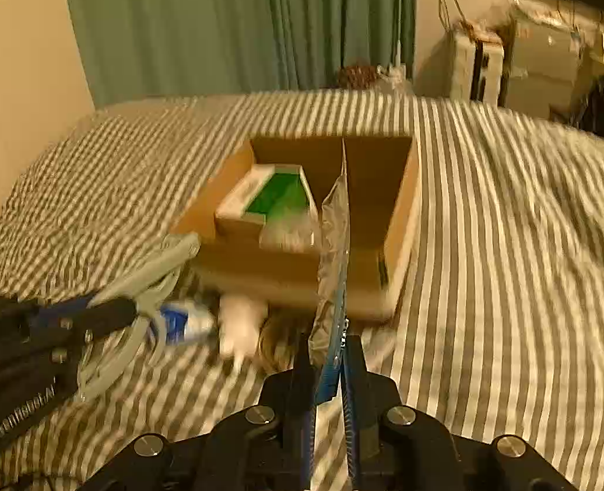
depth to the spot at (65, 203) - 23.1 in.
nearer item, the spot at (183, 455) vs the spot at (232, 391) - The spot at (183, 455).
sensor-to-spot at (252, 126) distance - 27.0 in.
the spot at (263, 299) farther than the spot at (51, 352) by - 9.5 in.
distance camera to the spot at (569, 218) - 15.7 in.
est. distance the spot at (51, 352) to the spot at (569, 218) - 22.0 in.
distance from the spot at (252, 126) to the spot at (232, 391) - 20.6 in.
